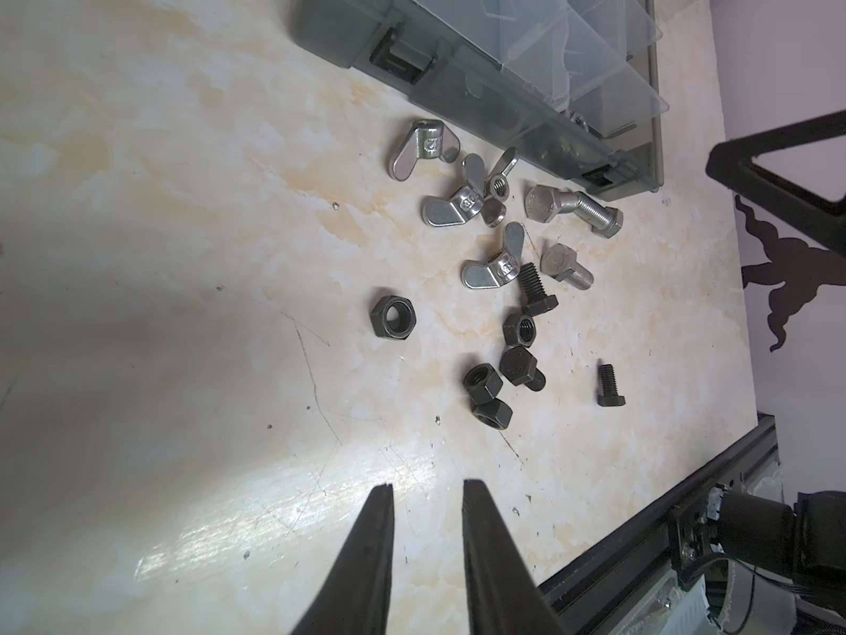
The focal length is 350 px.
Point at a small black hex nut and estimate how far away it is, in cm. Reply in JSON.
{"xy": [397, 327], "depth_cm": 18.8}
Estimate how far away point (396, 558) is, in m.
0.18
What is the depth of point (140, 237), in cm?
13.2
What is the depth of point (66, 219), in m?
0.12
